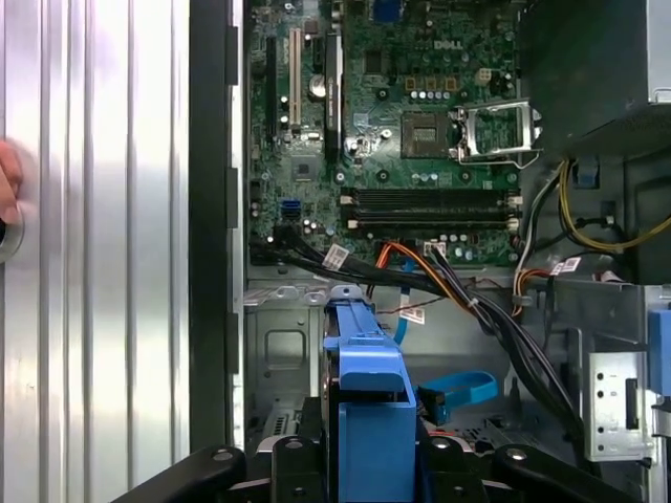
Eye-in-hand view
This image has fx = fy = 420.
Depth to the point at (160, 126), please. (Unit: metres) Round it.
0.39 m.
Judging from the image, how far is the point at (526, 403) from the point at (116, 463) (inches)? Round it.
My estimate is 15 in.
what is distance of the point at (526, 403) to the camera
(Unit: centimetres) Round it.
It's 37 cm away.
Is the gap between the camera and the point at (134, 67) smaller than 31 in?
Yes
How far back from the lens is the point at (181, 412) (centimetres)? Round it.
It's 38 cm away.
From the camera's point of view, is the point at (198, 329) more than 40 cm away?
No
